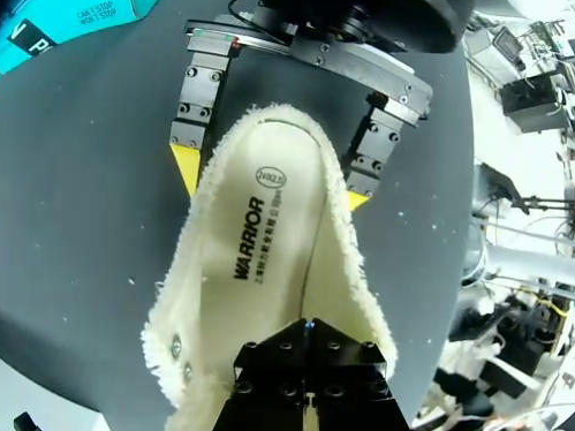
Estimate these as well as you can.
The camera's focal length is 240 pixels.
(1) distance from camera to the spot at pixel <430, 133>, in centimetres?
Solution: Roughly 20.3 cm
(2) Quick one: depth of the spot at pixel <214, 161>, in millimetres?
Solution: Roughly 116 mm
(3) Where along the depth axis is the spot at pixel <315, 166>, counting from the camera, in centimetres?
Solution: Roughly 13.8 cm
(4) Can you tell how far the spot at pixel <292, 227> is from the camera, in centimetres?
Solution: Roughly 14.3 cm
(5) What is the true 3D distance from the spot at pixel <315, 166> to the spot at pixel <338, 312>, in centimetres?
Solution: Roughly 8.1 cm
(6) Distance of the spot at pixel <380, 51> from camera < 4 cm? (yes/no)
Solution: No
